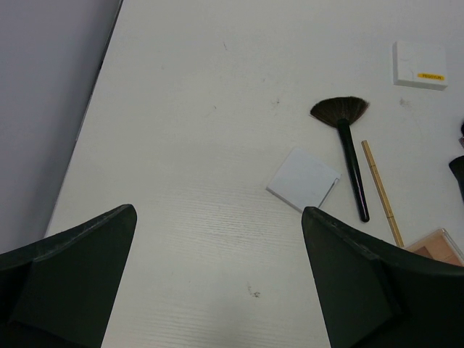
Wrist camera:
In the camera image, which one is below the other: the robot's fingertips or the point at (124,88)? The robot's fingertips.
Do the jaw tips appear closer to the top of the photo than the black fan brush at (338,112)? No.
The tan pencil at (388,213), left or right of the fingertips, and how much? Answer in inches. 8.5 in to the right.
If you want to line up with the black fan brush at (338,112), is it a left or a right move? Right.
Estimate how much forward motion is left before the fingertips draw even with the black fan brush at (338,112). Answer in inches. 10.0 in.
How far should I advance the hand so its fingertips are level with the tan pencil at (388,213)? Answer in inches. 4.7 in.
